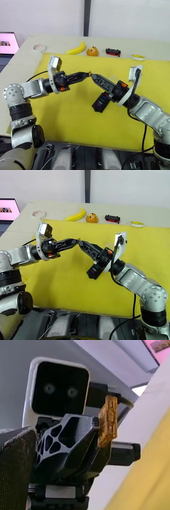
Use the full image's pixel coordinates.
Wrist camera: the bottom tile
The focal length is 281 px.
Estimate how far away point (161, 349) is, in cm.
116.0
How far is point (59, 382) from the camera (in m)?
0.212
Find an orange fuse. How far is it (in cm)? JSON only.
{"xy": [109, 422], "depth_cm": 12.1}
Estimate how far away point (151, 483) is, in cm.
38.1
